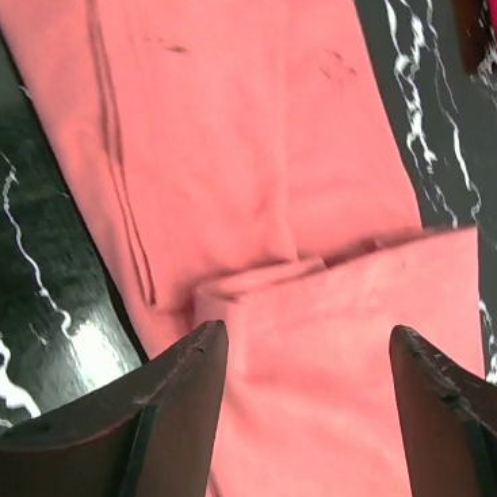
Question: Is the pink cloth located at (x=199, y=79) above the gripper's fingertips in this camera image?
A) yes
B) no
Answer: A

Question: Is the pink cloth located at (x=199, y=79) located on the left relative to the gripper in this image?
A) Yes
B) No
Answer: A

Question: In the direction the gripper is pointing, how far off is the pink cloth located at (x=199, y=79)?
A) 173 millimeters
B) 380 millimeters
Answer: A

